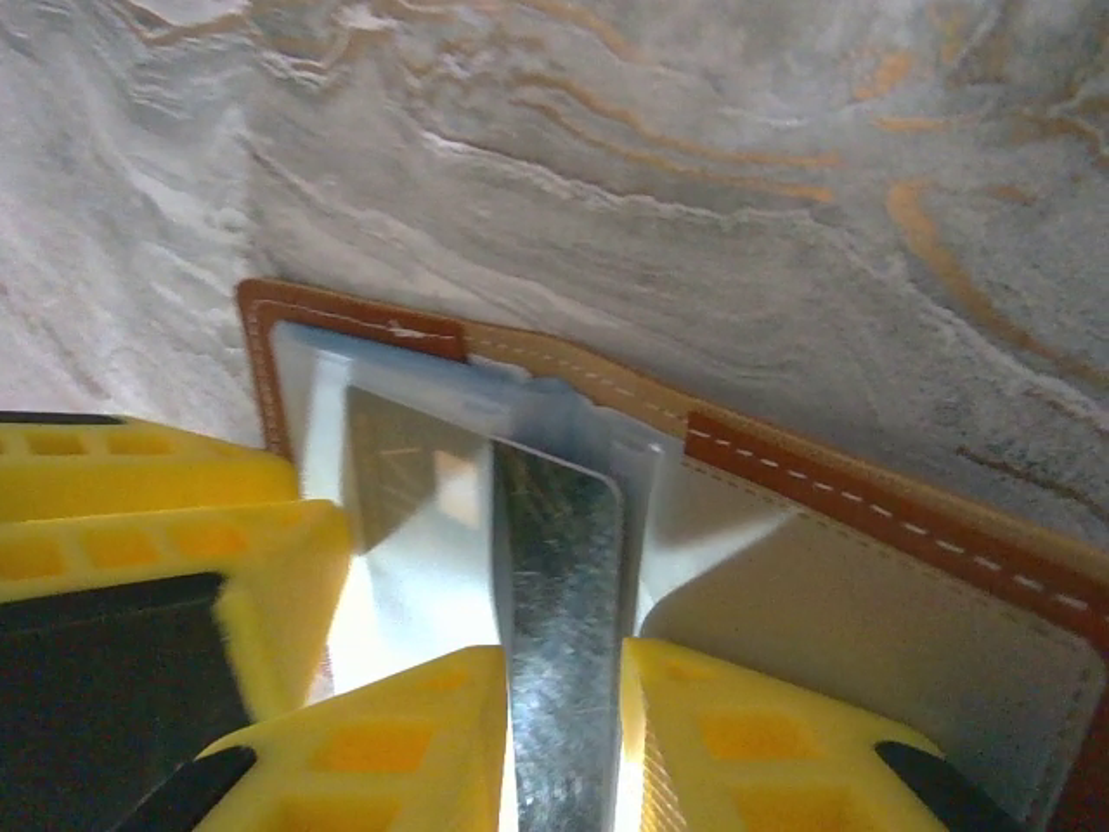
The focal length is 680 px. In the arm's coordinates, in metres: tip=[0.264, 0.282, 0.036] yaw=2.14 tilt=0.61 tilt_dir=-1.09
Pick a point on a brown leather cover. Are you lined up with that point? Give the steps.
Brown leather cover: pixel (1030, 567)
Going straight down, the gripper lands at: (573, 663)
Offset right in the image ~ 0.047 m
Offset up in the image ~ 0.033 m
Image right, in the arm's axes = (cos(yaw), sin(yaw)) = (cos(2.14), sin(2.14)) = (-0.539, 0.842)
Image up, in the arm's axes = (-sin(yaw), cos(yaw)) = (-0.842, -0.539)
Move = offset right * image right + offset up * image up = 0.047 * (-0.539, 0.842) + 0.033 * (-0.842, -0.539) = (-0.053, 0.022) m
Target = tip + move = (0.264, 0.282) + (-0.053, 0.022) = (0.211, 0.304) m
Distance to move = sqrt((-0.053)**2 + 0.022**2) = 0.057 m
Lined up (within 0.02 m)? 0.057 >= 0.02, so no
